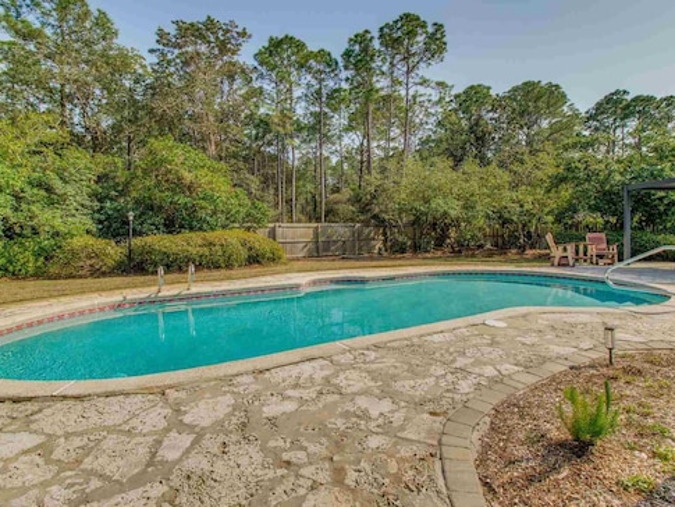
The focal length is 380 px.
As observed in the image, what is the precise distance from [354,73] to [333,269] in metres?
13.6

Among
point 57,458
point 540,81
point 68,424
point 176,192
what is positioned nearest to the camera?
point 57,458

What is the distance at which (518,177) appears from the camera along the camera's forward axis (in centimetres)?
1562

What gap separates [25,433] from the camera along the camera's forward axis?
2.49 metres

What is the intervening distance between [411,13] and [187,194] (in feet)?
47.7

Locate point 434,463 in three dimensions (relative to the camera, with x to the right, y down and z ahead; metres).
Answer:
(0.51, 1.08, 2.00)

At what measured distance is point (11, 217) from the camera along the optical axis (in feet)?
31.5

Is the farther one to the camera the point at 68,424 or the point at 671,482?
the point at 68,424

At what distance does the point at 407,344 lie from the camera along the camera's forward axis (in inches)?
158

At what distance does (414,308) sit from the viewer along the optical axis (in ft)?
24.9

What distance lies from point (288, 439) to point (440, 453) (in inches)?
33.9

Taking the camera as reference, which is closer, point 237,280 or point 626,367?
point 626,367

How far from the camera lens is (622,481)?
175 cm

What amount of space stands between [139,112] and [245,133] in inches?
233

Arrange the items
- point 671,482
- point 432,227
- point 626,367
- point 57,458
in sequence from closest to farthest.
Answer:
point 671,482 → point 57,458 → point 626,367 → point 432,227

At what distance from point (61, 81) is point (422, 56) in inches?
664

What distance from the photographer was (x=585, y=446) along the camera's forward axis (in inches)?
79.4

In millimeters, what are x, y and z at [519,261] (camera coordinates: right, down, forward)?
(6264, 246, 12776)

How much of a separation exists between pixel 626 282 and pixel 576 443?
762 cm

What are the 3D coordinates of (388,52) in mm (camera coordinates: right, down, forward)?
(2787, -10723, 19923)

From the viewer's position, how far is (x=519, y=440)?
2155 mm

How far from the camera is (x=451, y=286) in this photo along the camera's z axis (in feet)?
31.6

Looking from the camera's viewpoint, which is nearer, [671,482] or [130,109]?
[671,482]
